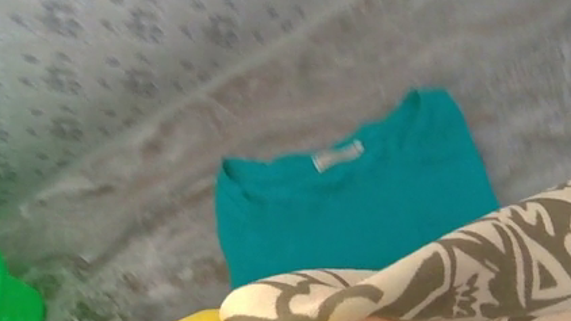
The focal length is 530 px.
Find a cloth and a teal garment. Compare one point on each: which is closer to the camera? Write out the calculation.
Cloth: pixel (528, 308), depth ≈ 10.6 cm
Teal garment: pixel (359, 203), depth ≈ 42.8 cm
Compare the depths: 10.6 < 42.8
Closer to the camera: cloth
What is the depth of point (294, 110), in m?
0.541
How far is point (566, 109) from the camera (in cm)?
41.3
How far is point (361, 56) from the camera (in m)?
0.528
